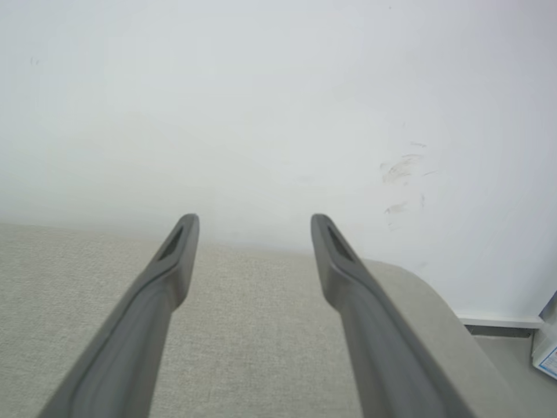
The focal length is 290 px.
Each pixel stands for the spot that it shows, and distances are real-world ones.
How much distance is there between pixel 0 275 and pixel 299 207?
51.2 centimetres

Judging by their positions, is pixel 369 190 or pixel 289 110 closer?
pixel 289 110

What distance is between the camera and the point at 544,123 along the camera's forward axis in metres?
0.579

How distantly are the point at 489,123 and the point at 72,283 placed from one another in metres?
0.752

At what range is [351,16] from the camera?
1.589 feet

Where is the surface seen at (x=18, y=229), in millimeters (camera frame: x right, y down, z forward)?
(-429, 33, 421)

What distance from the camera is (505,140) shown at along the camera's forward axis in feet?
1.942

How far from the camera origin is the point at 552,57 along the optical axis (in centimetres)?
52.4

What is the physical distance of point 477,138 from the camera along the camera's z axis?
588 millimetres

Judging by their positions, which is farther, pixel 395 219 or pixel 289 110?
pixel 395 219

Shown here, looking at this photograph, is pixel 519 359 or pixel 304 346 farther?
pixel 519 359

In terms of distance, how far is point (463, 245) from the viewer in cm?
70.0

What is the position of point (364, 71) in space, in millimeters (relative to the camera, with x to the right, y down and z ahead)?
(154, -248, 523)

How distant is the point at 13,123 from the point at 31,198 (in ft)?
0.554

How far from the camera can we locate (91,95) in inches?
19.98

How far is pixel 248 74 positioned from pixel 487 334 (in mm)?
937

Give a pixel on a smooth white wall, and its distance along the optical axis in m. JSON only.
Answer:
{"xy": [229, 87], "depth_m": 0.520}

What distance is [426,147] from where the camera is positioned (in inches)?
23.25
